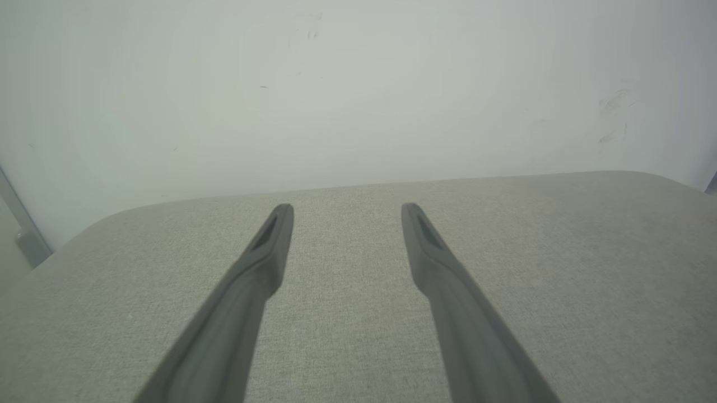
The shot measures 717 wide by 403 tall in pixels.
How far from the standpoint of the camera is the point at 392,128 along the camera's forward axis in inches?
24.54

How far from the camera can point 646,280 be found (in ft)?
0.86

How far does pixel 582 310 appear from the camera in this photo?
9.36 inches

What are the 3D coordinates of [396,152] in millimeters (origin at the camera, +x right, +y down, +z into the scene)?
(93, -91, 649)

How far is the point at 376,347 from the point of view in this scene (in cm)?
21.5

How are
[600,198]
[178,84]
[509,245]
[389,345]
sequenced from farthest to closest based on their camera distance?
[178,84] → [600,198] → [509,245] → [389,345]

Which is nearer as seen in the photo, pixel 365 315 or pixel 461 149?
pixel 365 315

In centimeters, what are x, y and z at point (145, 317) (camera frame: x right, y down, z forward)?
(-19.4, 11.6, 24.3)

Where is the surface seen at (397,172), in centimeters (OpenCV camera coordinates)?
(9.7, -4.5, 67.2)

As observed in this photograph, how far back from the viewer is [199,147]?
594 millimetres

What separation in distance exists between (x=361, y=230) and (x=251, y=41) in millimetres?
428

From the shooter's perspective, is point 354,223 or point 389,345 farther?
point 354,223

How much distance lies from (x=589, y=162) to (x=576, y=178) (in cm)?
31.1

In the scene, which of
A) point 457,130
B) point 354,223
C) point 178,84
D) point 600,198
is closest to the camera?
point 354,223

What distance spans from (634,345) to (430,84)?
0.53 meters

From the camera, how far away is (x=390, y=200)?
431 mm

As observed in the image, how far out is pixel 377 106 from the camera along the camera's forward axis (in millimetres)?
598

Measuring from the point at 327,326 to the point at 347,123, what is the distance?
458 mm

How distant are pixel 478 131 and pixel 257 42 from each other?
51.6 centimetres

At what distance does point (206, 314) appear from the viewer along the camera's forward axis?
0.208 ft

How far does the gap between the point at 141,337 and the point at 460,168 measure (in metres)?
0.67

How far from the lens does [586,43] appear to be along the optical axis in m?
0.59

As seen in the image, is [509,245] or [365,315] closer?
[365,315]
